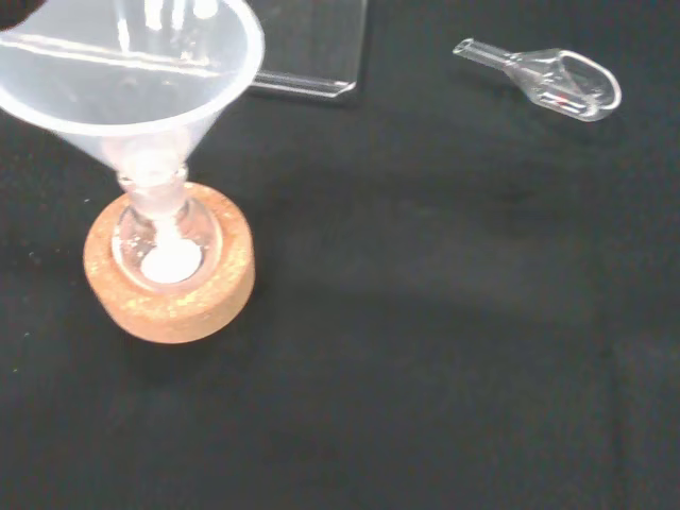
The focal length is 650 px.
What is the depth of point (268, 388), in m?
0.32
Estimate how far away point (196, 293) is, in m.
0.31
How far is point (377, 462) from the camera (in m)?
0.31
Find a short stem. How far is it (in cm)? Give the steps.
Location: (490, 55)
Edge pixels: (458, 45), (508, 61)
Span in pixels = sqrt((508 - 458)^2 + (61 - 45)^2) = 52 px
Physical span: about 3.4 cm
Depth = focal length * physical span / span in pixels = 650 * 3.4 / 52 = 42.5 cm
